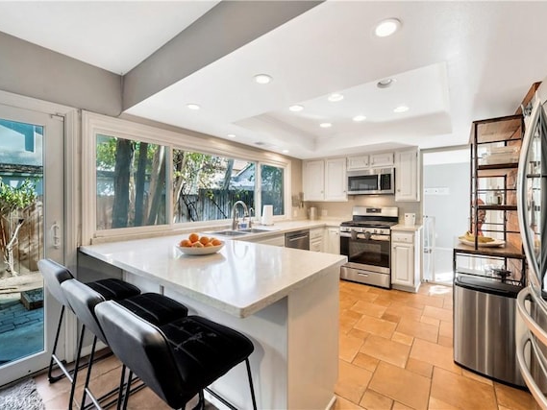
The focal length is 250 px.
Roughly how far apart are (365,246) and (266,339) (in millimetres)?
2945

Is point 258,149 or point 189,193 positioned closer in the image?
point 189,193

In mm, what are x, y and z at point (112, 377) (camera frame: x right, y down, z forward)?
(-1200, 1299, 1934)

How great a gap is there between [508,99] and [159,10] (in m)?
2.71

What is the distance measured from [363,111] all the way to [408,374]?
269 cm

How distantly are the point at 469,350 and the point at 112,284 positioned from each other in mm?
2732

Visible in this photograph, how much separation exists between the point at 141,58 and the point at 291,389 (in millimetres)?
2594

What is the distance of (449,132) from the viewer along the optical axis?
3.05 metres

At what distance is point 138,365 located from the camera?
2.88ft

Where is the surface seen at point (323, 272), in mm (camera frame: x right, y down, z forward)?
(276, 368, 1370)

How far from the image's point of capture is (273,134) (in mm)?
3383

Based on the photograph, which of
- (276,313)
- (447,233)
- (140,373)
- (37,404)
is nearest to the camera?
(140,373)

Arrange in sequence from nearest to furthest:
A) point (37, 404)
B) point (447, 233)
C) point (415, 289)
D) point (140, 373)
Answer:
point (140, 373)
point (37, 404)
point (415, 289)
point (447, 233)

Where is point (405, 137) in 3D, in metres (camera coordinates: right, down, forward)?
(1.81, -0.92, 3.40)

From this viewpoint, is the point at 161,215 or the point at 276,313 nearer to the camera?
the point at 276,313

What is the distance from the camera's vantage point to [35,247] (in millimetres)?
2043

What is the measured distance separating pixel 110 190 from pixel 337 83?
7.34 ft

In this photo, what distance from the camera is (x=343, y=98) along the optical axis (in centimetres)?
266

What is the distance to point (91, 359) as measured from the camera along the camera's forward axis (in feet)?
4.66

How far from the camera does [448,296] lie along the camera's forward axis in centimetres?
337

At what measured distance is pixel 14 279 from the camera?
197 cm

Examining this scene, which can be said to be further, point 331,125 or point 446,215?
point 446,215

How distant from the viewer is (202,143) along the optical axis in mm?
3200
